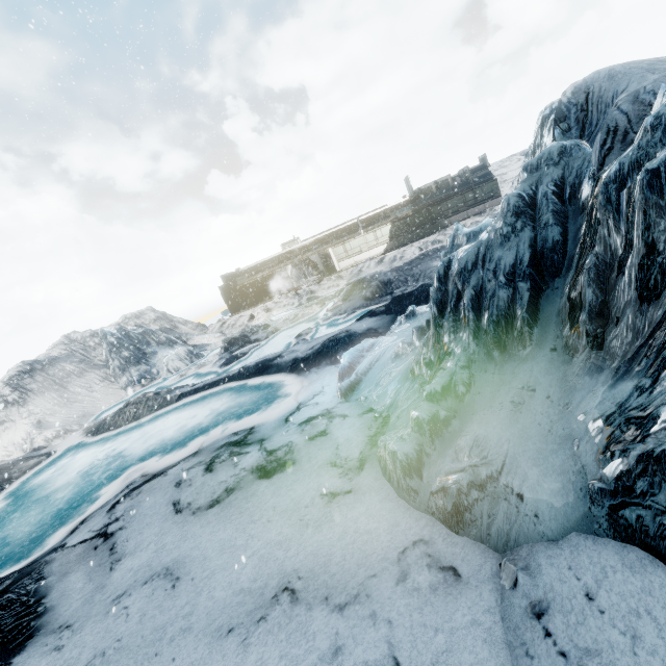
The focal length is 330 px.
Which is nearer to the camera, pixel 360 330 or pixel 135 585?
pixel 135 585

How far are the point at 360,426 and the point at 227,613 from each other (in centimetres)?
411

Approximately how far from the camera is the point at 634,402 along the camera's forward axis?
3242 mm

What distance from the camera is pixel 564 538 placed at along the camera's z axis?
356cm

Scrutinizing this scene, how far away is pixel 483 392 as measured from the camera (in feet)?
16.8

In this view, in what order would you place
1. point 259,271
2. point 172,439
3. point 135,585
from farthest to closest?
point 259,271 → point 172,439 → point 135,585

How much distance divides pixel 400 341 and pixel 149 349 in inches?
1041

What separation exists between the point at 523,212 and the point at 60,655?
10212 millimetres

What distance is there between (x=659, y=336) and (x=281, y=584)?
5.65 metres

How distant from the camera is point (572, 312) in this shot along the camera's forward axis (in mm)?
4383

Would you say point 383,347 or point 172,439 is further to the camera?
point 172,439

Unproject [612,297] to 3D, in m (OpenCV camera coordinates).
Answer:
(3.23, -0.41, 3.85)

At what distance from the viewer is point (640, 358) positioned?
3.38 m

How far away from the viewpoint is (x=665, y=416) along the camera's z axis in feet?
9.22

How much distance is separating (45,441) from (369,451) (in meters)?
21.6

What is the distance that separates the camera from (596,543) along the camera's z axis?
330 centimetres

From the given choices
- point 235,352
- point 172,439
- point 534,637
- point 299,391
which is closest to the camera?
point 534,637

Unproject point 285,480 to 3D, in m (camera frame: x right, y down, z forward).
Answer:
(-1.02, 3.18, 7.19)

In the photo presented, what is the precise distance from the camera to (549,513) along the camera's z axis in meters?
3.70

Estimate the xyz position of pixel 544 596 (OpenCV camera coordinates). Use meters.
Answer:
(2.12, 2.64, 3.33)

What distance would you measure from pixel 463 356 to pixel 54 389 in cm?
2893

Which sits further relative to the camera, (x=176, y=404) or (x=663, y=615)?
(x=176, y=404)

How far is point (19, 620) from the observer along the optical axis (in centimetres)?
626
